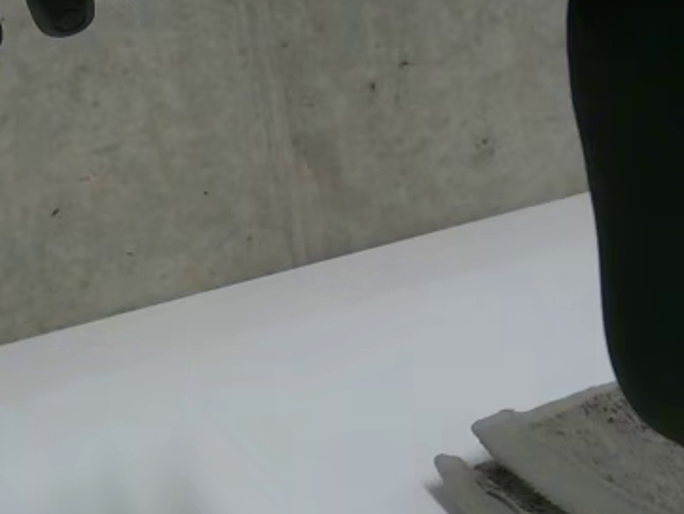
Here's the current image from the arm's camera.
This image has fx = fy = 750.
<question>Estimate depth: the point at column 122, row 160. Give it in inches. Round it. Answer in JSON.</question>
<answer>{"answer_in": 25}</answer>
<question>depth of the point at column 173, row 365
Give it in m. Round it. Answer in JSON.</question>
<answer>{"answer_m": 0.52}</answer>
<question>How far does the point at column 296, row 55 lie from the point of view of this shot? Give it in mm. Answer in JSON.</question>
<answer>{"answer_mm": 682}</answer>
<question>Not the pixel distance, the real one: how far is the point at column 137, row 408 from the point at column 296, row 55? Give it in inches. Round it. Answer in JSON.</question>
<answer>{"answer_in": 14}</answer>
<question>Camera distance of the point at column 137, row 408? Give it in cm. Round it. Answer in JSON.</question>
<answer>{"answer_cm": 46}</answer>
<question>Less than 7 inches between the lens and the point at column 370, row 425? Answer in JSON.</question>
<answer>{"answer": false}</answer>
